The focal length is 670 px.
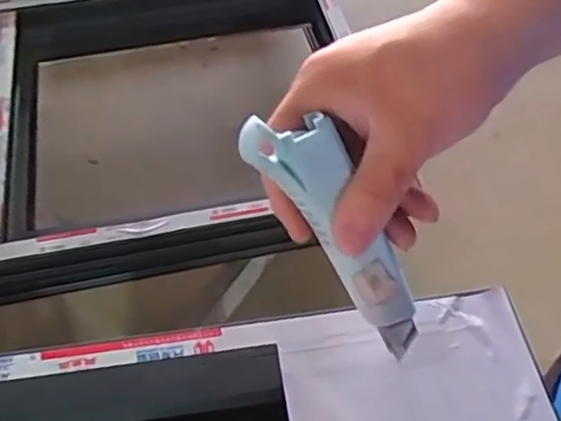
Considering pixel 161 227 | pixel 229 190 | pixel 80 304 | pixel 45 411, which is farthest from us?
pixel 229 190

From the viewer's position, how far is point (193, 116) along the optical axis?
6.610 feet

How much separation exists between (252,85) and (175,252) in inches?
35.64

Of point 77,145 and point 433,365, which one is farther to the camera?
point 77,145

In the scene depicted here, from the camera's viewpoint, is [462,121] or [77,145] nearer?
[462,121]

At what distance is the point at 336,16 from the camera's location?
1.84 m

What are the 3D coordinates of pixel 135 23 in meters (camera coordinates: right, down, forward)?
(-0.392, -0.505, 1.825)

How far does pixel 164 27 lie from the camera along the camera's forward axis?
187.9 cm

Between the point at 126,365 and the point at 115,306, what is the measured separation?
1141 mm

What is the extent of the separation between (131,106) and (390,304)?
5.648 ft

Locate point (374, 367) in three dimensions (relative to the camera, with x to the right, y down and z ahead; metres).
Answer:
(0.054, 0.091, 0.389)

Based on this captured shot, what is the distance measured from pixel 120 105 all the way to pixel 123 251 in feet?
2.64

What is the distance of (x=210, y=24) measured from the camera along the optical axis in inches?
75.32

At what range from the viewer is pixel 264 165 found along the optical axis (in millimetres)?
301

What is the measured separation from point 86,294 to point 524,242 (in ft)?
3.54

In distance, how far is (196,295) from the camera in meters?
1.52

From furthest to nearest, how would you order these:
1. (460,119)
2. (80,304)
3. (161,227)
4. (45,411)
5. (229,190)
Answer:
(229,190)
(80,304)
(161,227)
(45,411)
(460,119)

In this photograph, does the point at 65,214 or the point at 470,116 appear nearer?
the point at 470,116

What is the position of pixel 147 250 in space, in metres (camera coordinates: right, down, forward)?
(-0.250, 0.076, 1.272)

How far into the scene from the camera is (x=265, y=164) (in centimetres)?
30.1

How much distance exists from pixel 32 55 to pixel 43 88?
0.10 metres

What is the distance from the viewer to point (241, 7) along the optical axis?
189.6 centimetres

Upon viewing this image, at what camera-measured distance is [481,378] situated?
38.3 cm
